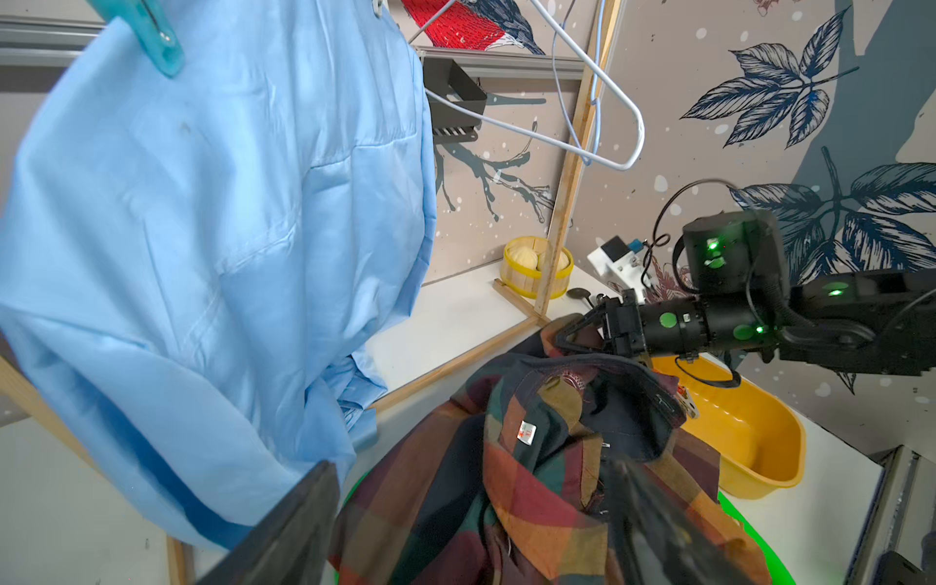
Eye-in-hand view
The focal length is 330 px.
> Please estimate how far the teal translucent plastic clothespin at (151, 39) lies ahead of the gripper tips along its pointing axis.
87 millimetres
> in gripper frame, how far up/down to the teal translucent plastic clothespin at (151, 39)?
Up 110 millimetres
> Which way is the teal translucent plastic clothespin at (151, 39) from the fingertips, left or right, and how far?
Left 119 millimetres
